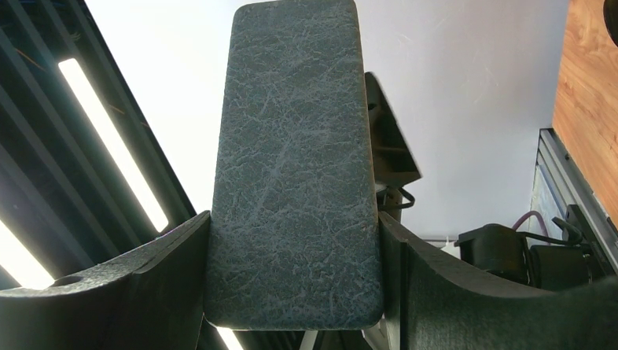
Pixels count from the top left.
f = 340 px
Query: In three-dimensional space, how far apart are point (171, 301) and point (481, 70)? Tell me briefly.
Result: The 3D distance between point (171, 301) and point (481, 70) comes to 66.1 cm.
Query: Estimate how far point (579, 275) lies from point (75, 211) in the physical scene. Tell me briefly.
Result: Point (579, 275) lies at a distance from point (75, 211) of about 212.8 cm.
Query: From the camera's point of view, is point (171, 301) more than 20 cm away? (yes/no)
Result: No.
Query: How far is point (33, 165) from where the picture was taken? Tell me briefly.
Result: The camera sees point (33, 165) at a depth of 169.1 cm.
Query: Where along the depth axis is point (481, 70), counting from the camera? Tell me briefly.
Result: Along the camera's viewing axis, point (481, 70) is 60.8 cm out.
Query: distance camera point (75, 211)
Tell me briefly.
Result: Point (75, 211) appears at a camera distance of 181.8 cm.
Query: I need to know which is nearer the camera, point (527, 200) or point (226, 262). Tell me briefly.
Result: Between point (527, 200) and point (226, 262), the lens is nearest to point (226, 262).
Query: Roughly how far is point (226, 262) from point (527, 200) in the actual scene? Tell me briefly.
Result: The distance separating point (226, 262) and point (527, 200) is roughly 79.5 cm.
